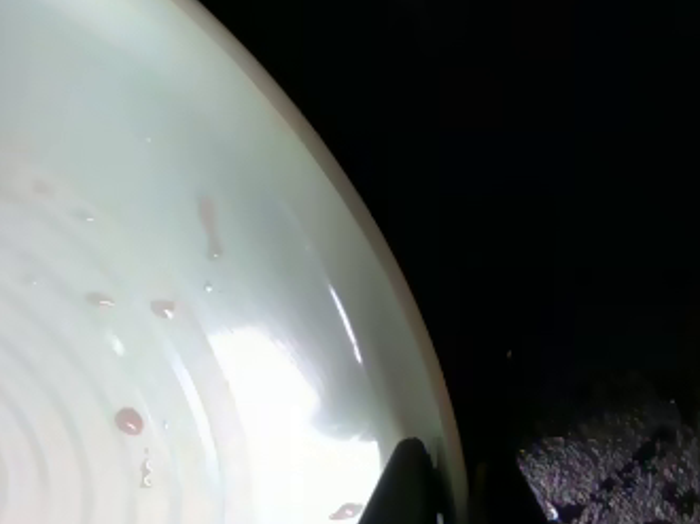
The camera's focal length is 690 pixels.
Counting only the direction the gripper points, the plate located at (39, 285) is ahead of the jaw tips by 0.014 m.
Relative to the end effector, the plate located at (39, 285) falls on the left.
